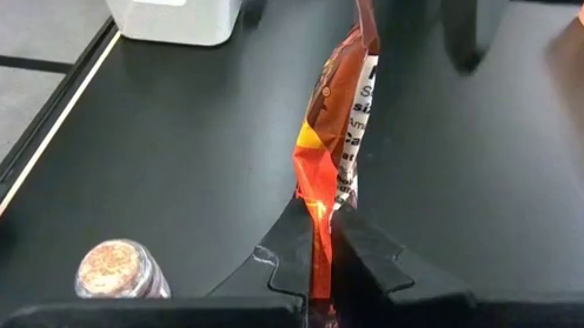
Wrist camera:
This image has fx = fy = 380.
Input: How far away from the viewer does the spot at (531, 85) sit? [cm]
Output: 39.6 centimetres
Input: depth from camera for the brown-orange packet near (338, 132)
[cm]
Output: 9.5 centimetres
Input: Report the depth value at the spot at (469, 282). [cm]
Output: 26.2 centimetres
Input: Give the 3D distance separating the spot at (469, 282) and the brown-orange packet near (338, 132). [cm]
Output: 21.8 centimetres
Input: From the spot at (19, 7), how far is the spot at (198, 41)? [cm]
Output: 202.0 centimetres
